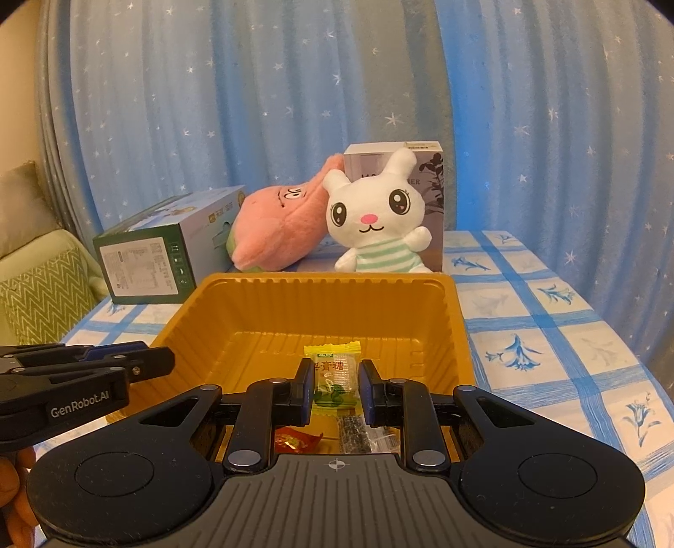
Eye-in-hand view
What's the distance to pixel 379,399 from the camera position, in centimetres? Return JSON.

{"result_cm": 9.5}

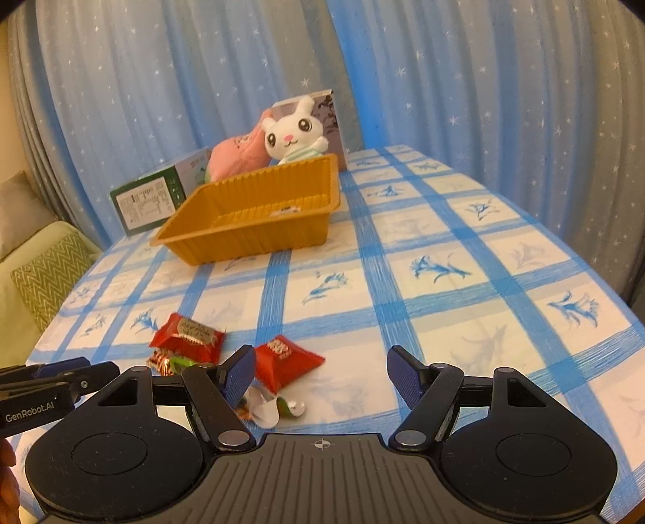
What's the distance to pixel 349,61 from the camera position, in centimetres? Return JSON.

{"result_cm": 68.4}

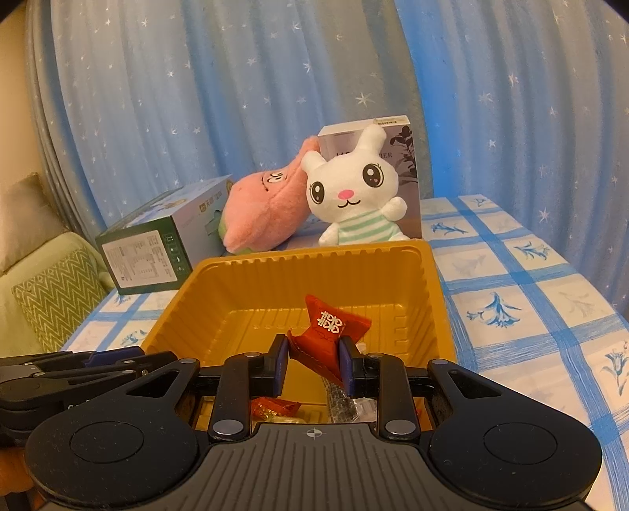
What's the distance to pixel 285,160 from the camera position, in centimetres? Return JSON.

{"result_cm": 69.2}

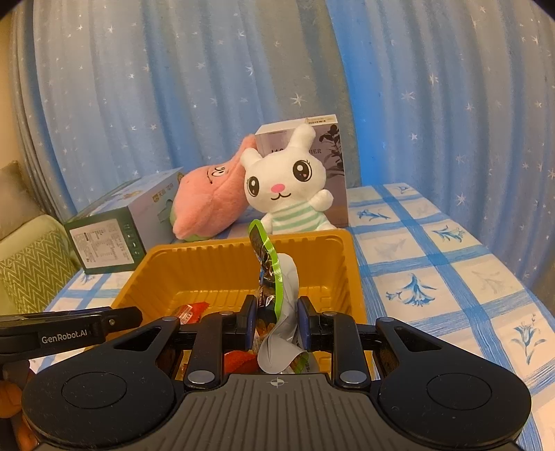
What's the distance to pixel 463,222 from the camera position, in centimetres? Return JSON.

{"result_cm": 56.6}

